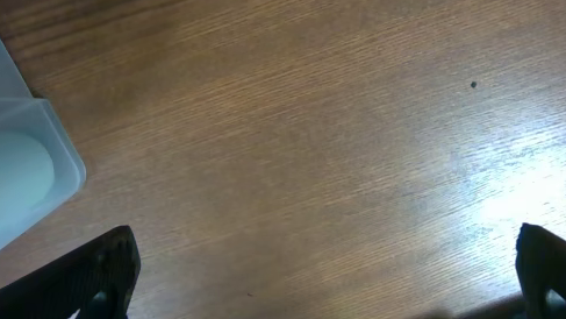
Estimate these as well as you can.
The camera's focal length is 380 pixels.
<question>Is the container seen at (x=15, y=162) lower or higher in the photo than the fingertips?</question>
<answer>Higher</answer>
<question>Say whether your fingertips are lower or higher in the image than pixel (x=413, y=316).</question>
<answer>Higher</answer>
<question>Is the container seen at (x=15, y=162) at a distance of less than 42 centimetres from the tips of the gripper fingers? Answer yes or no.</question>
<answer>Yes</answer>
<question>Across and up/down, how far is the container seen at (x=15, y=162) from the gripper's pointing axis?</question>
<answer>Left by 22.1 centimetres / down by 7.6 centimetres</answer>
